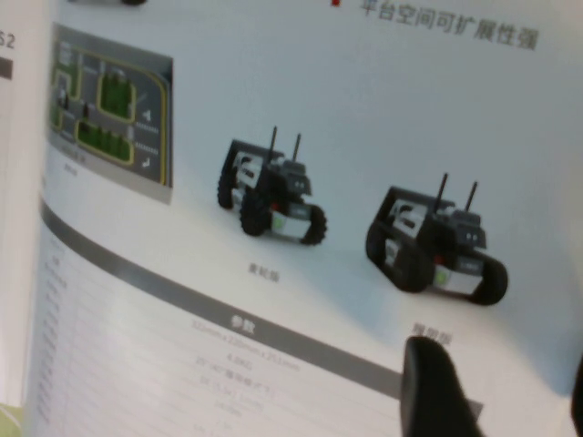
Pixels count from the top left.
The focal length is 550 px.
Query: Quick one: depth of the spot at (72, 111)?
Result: It's roughly 6.9 in from the lens.
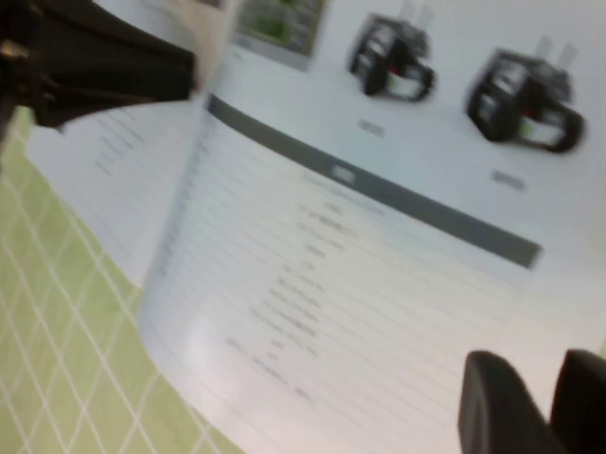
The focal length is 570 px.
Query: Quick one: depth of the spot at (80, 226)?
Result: It's roughly 13.0 in from the lens.
